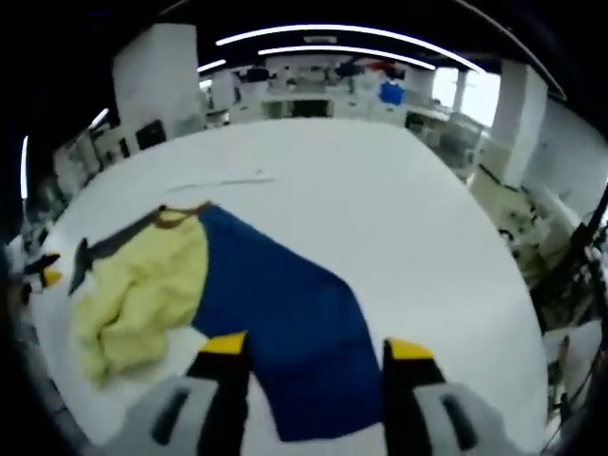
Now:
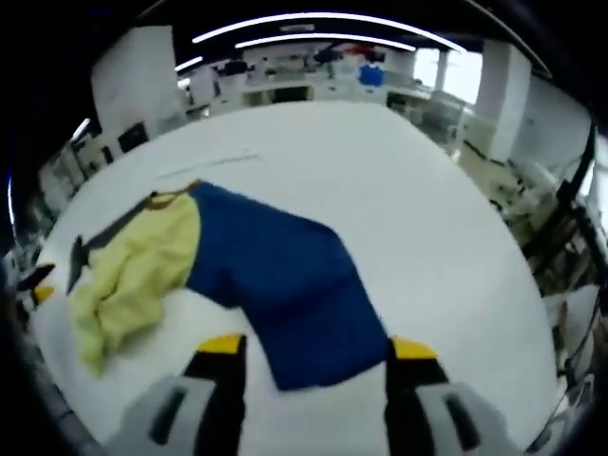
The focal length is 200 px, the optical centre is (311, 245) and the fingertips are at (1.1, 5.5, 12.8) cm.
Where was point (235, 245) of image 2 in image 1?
[243, 290]
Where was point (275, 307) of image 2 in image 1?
[283, 366]
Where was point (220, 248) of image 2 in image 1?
[228, 291]
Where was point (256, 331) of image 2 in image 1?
[261, 384]
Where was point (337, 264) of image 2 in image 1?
[348, 323]
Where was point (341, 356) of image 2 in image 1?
[346, 414]
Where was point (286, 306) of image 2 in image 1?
[294, 366]
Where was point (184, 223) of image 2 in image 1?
[191, 253]
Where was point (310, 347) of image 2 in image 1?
[315, 406]
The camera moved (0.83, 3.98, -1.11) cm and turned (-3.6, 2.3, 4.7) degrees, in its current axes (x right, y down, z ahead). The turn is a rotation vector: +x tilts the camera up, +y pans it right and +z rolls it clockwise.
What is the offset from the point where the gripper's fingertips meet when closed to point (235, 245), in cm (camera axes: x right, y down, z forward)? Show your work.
In image 1: (243, 290)
Lens distortion: too large to triangulate
Depth ≈ 20.7 cm
Right of the camera ≈ -8.3 cm
Down from the camera ≈ 0.0 cm
Offset = (right, down, depth) − fingertips = (-8.3, 0.0, 20.7) − (1.1, 5.5, 12.8) = (-9.4, -5.5, 7.9) cm
Would the fingertips close on that exact spot? no
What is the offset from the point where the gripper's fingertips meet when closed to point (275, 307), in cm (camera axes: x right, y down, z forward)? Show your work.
In image 1: (283, 366)
Lens distortion: too large to triangulate
Depth ≈ 15.4 cm
Right of the camera ≈ -2.9 cm
Down from the camera ≈ 5.0 cm
Offset = (right, down, depth) − fingertips = (-2.9, 5.0, 15.4) − (1.1, 5.5, 12.8) = (-4.0, -0.5, 2.6) cm
Would the fingertips close on that exact spot? no
